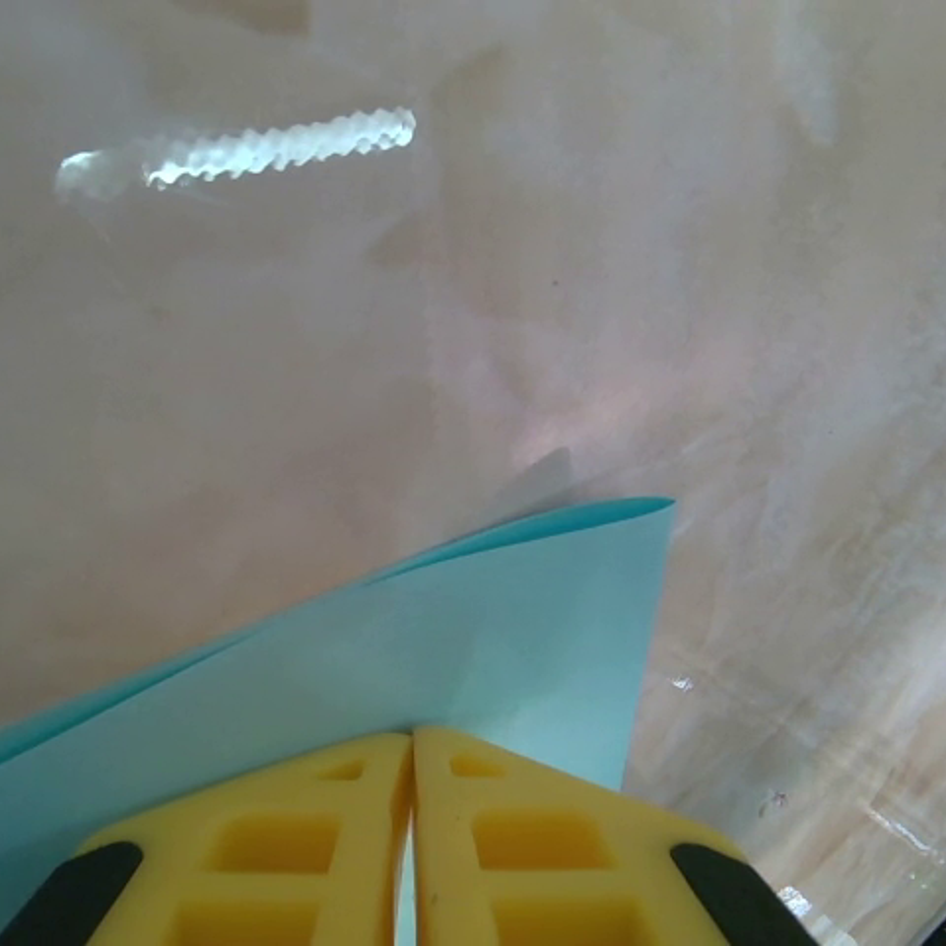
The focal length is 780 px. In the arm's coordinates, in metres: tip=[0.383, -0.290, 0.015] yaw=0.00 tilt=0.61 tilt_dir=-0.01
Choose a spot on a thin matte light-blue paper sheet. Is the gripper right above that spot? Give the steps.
Thin matte light-blue paper sheet: pixel (509, 635)
Spot straight below the gripper: (403, 762)
Error right in the image ≈ 0.013 m
Error up in the image ≈ 0.014 m
Image right, in the arm's axes = (cos(yaw), sin(yaw)) = (cos(0.00), sin(0.00)) = (1.000, 0.000)
Image up, in the arm's axes = (-sin(yaw), cos(yaw)) = (0.000, 1.000)
Move = error right × image right + error up × image up = 0.013 × (1.000, 0.000) + 0.014 × (0.000, 1.000) = (0.013, 0.014) m
Target = tip + move = (0.383, -0.290) + (0.013, 0.014) = (0.396, -0.276) m
Length of the move = √(0.013² + 0.014²) = 0.019 m
Lined up (within 0.02 m)? 0.019 < 0.02, so yes
